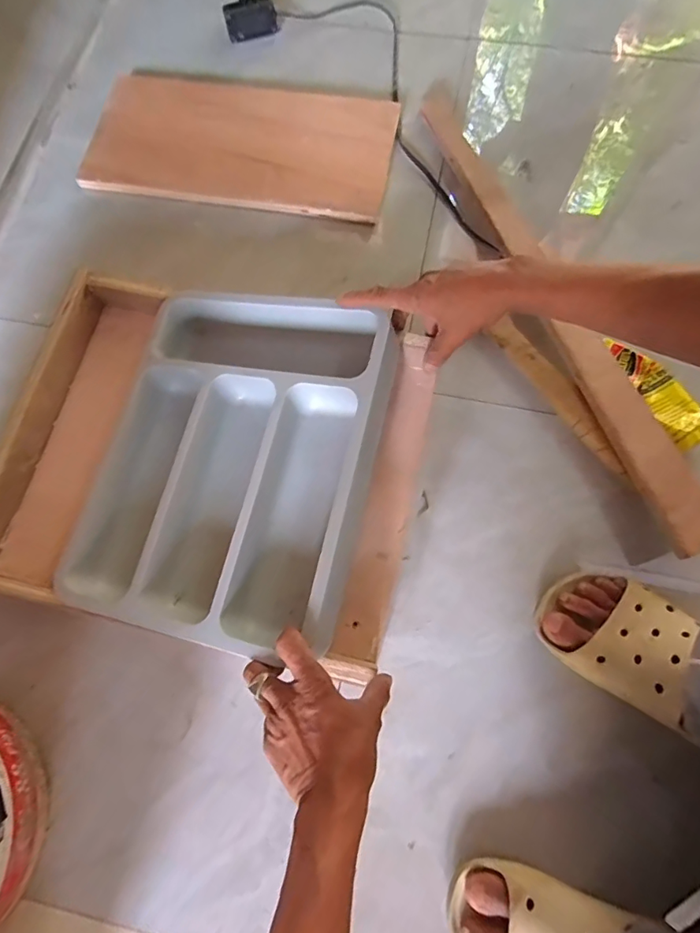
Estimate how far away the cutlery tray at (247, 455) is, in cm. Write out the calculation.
Endpoints: (272, 298), (186, 641)
Real size ~ 37.4 cm
Size in pixels = sqrt((272 - 186)**2 + (641 - 298)**2) = 354 px
Focal length ~ 490 px
Depth = focal length * real size / size in pixels = 490 * 37.4 / 354 = 51.8 cm
